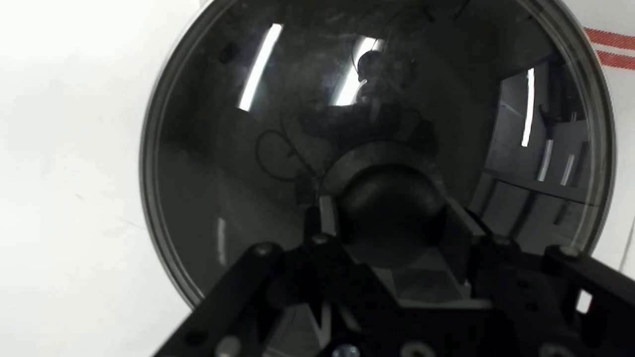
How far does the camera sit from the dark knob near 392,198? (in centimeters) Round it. 15 cm
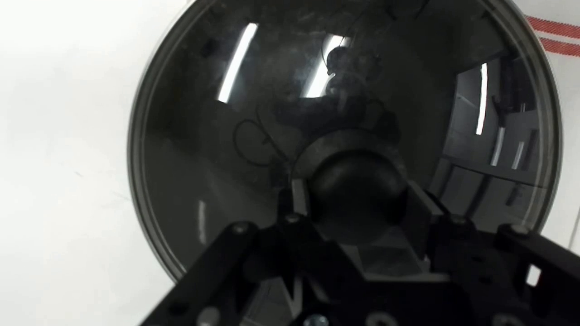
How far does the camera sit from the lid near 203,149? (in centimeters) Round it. 21 cm
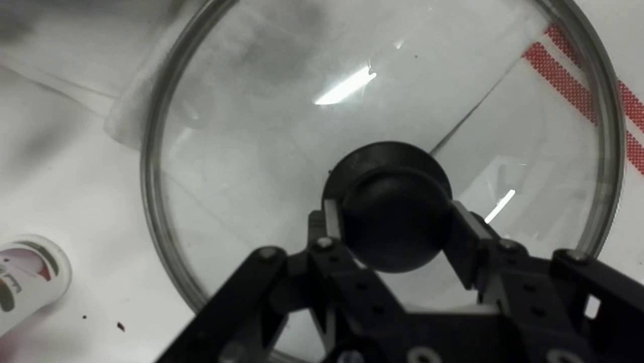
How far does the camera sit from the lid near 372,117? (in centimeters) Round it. 20 cm
